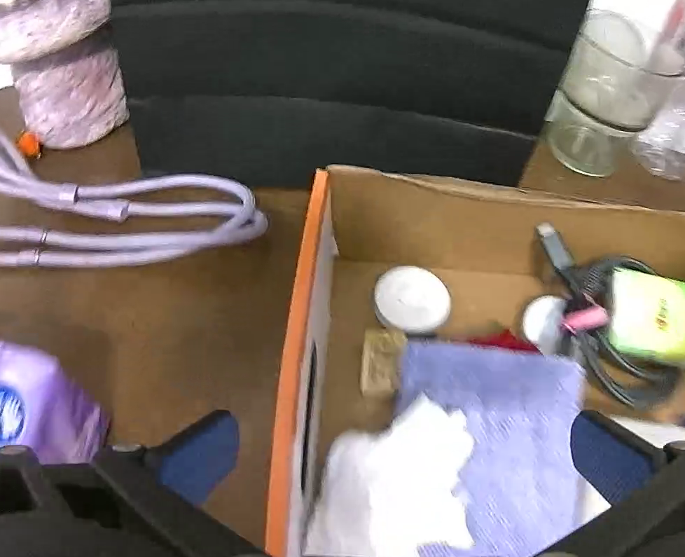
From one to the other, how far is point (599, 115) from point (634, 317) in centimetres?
14.4

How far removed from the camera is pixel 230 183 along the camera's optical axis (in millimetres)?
321

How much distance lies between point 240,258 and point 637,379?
0.237 m

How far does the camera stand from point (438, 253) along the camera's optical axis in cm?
29.0

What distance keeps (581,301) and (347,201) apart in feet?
0.433

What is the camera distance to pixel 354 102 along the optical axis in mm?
286

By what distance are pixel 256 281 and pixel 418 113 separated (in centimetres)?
13.3

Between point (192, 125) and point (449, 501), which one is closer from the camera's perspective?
point (449, 501)

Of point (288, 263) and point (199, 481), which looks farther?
point (288, 263)

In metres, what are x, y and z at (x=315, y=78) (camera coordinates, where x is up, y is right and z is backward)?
(0.110, -0.017, -0.276)

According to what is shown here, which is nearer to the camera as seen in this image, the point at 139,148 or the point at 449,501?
the point at 449,501

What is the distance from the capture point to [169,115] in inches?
11.82

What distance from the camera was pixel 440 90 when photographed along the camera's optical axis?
0.270 metres

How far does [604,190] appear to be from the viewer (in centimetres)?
35.1

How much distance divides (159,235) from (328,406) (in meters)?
0.143

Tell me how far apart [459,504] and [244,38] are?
252mm

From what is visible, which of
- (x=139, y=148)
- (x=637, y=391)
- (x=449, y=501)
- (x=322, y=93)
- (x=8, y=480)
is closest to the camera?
(x=8, y=480)

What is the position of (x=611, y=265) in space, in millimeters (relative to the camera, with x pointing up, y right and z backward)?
(8, 152, -270)

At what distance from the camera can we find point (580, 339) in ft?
0.815

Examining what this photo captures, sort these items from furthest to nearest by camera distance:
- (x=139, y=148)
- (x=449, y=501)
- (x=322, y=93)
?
(x=139, y=148)
(x=322, y=93)
(x=449, y=501)

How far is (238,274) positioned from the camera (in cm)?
29.8

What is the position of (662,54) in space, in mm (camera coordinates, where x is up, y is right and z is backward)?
(166, 227, -303)

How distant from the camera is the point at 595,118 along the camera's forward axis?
1.019 ft
